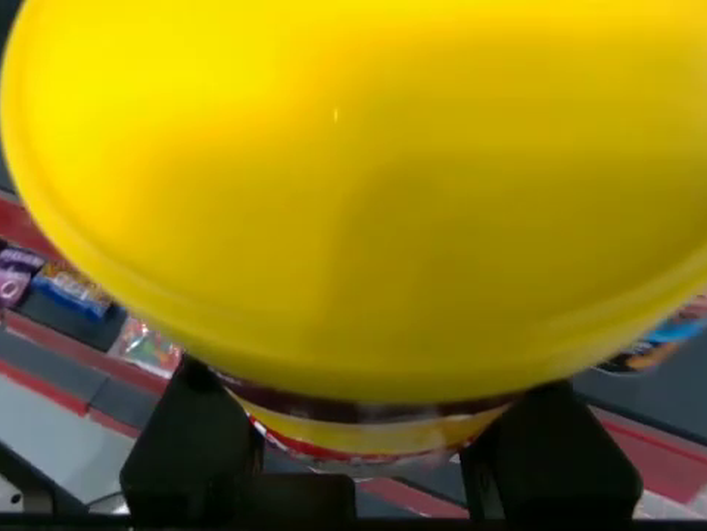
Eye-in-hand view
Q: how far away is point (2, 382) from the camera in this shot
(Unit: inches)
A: ~47.3 inches.
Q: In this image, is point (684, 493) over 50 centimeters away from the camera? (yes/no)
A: No.
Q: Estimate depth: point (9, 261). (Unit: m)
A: ~0.828 meters.
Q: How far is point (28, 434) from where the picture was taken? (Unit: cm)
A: ~114.2 centimeters.
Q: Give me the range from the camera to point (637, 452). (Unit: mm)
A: ~295 millimeters.
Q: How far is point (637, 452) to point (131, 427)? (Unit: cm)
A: ~106.9 centimeters.
